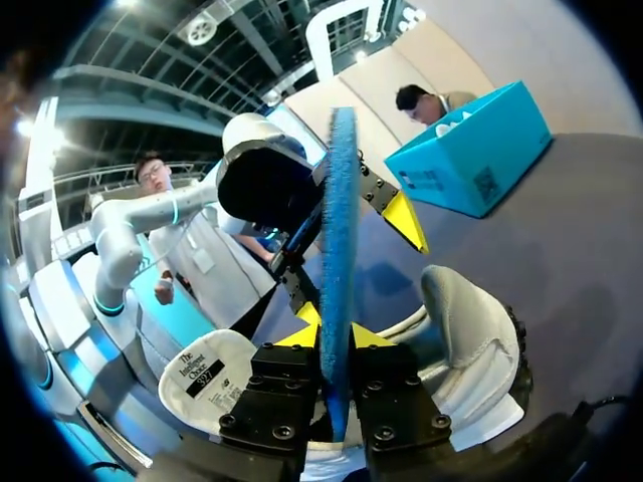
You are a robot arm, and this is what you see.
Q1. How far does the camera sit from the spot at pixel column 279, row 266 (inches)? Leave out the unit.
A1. 7.7

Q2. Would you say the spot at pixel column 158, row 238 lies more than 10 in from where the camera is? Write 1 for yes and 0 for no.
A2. 1

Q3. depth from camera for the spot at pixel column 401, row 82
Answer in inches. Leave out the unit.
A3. 65.5

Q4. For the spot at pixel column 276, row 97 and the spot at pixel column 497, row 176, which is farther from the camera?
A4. spot at pixel column 276, row 97

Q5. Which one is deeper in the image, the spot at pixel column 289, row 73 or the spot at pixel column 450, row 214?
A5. spot at pixel column 289, row 73

